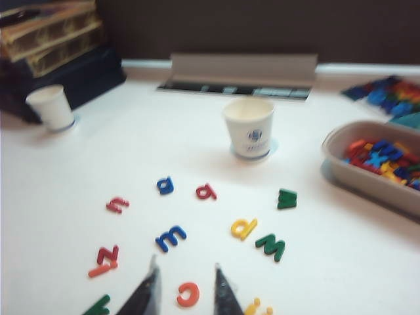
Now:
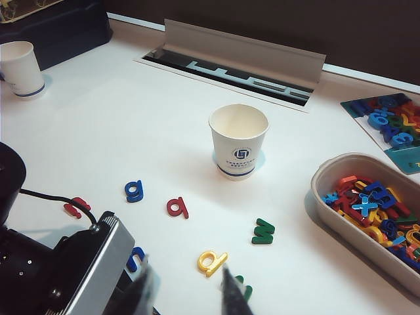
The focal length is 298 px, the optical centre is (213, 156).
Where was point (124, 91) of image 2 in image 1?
[144, 115]
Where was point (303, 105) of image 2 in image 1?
[305, 99]
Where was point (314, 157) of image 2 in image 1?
[322, 136]
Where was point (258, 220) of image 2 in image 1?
[280, 190]
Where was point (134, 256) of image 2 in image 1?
[174, 234]
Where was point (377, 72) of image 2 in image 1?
[367, 61]
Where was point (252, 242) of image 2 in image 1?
[278, 207]
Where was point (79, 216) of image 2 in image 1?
[121, 211]
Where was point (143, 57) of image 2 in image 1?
[157, 88]
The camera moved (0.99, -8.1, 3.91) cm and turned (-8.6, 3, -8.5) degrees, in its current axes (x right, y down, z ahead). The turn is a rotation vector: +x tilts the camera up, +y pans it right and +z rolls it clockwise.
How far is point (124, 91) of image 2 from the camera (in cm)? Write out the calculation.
Same point in image 1: (144, 115)
Lens distortion: small
Corrected for the turn = (144, 115) rotated by (8.6, -3, 8.5) degrees = (135, 56)
Disparity in y = 56 - 91 = -35 px
Pixels from centre = 56 - 156 = -100 px
Depth = (focal length · move down - pixels from centre · move ahead) / disparity = (298 · (-8.1) - (-100) · 3.91) / (-35) = (-2413.8 - (-391)) / (-35) = -2022.8 / (-35) = 57.8 cm
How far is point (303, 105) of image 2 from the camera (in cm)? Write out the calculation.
Same point in image 1: (305, 99)
Lens distortion: small
Corrected for the turn = (305, 99) rotated by (8.6, -3, 8.5) degrees = (302, 66)
Disparity in y = 66 - 105 = -39 px
Pixels from centre = 66 - 156 = -90 px
Depth = (focal length · move down - pixels from centre · move ahead) / disparity = (298 · (-8.1) - (-90) · 3.91) / (-39) = (-2413.8 - (-351.9)) / (-39) = -2061.9 / (-39) = 52.9 cm
